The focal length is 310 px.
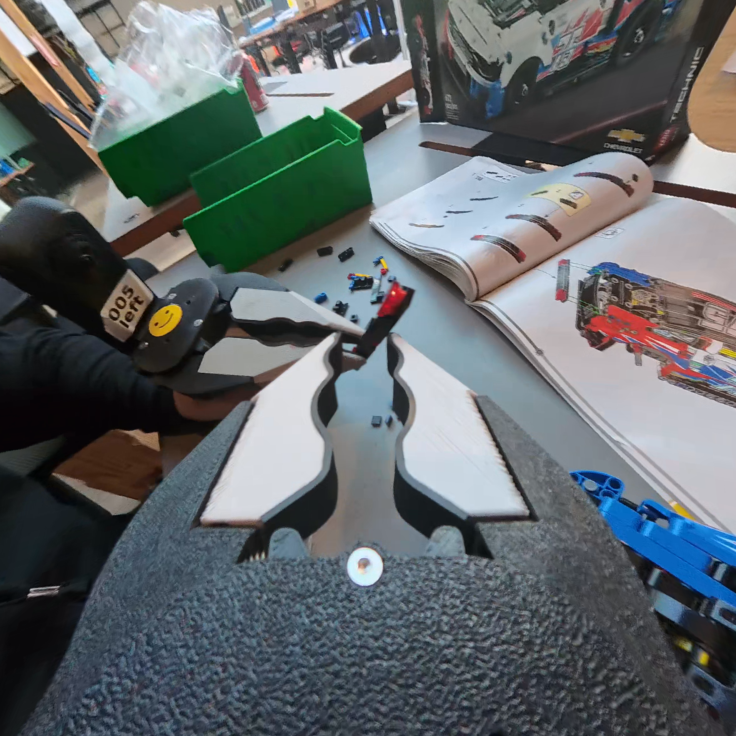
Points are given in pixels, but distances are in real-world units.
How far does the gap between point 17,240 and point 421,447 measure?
0.196 m

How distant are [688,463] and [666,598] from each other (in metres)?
0.105

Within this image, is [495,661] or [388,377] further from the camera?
[388,377]

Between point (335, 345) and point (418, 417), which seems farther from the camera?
point (335, 345)

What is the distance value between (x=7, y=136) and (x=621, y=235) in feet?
22.643

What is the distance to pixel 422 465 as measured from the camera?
0.074m

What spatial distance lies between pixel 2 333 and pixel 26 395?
0.240ft

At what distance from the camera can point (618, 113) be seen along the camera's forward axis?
1.166 ft

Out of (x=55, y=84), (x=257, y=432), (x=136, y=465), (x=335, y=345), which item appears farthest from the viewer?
(x=55, y=84)

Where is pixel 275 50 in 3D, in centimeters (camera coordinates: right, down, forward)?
(-109.9, -377.7, 370.7)

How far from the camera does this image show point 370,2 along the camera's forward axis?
2284mm

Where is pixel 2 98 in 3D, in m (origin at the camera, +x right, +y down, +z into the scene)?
(-4.672, -3.444, 3.977)

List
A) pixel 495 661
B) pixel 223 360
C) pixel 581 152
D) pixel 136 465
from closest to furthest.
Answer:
pixel 495 661
pixel 223 360
pixel 581 152
pixel 136 465

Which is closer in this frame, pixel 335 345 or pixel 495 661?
pixel 495 661

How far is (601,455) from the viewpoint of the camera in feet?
0.672

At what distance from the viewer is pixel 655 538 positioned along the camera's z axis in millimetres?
136

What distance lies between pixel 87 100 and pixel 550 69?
18.931ft

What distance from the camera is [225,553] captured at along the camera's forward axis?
0.057 metres

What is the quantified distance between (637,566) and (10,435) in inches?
19.61

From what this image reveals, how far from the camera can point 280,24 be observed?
2.813 meters

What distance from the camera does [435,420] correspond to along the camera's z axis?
8.7 centimetres

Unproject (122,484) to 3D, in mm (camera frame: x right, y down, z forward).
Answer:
(-739, 354, 931)

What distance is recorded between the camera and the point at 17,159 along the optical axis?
425.9 cm
